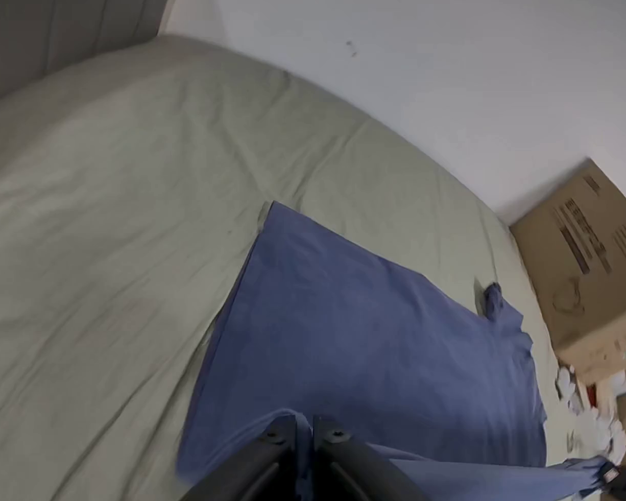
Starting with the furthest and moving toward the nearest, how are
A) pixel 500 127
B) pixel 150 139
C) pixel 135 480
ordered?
pixel 500 127, pixel 150 139, pixel 135 480

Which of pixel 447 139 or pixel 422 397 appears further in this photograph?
pixel 447 139

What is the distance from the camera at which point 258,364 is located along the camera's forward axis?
0.754ft

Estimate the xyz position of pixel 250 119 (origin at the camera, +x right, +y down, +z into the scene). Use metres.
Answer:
(-0.110, -0.243, 0.496)

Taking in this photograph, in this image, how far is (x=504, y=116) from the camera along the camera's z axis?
80.9cm

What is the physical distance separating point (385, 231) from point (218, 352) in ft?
1.098

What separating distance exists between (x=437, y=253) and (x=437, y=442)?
34.7 cm

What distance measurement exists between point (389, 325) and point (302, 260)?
132mm

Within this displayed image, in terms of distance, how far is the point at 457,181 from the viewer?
3.192 feet

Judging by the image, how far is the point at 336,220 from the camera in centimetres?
41.3

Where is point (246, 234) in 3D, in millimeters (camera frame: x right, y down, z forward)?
(-73, -19, 317)

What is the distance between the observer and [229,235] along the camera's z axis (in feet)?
1.000

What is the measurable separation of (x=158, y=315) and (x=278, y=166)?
11.52 inches

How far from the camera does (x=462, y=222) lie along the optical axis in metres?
0.716

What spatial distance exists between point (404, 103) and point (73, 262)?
3.175 ft

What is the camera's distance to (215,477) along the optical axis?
0.058 m

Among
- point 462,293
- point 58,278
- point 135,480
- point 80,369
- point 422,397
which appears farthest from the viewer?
point 462,293

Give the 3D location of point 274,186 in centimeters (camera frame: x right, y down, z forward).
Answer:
(-5.2, -8.9, 39.5)

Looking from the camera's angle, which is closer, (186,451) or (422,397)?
(186,451)

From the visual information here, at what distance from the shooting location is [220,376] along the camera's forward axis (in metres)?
0.207

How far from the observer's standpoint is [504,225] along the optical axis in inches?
40.84

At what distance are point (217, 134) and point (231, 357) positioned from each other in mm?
344

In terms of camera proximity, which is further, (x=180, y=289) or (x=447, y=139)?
(x=447, y=139)
